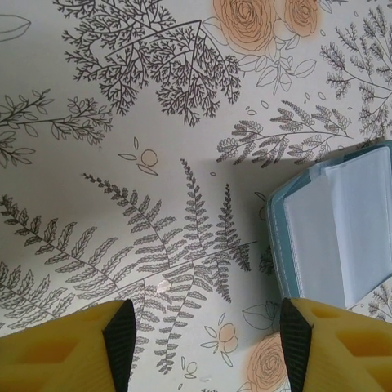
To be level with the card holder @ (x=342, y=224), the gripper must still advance 100 mm.
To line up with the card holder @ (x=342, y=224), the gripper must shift right.
